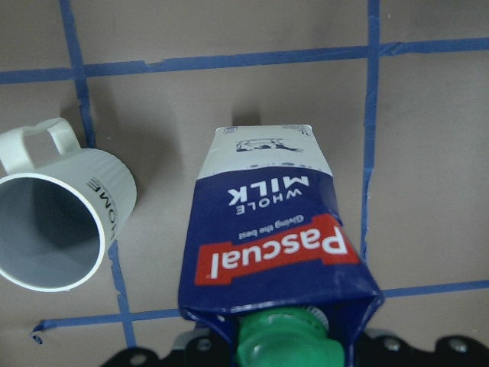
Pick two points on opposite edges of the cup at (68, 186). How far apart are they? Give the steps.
Real size ≈ 13.2 cm
Endpoints: (68, 121), (68, 290)
Size in the image = 290 − 121 = 169 px
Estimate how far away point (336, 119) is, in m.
0.314
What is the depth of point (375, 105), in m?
0.312
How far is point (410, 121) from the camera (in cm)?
31.8
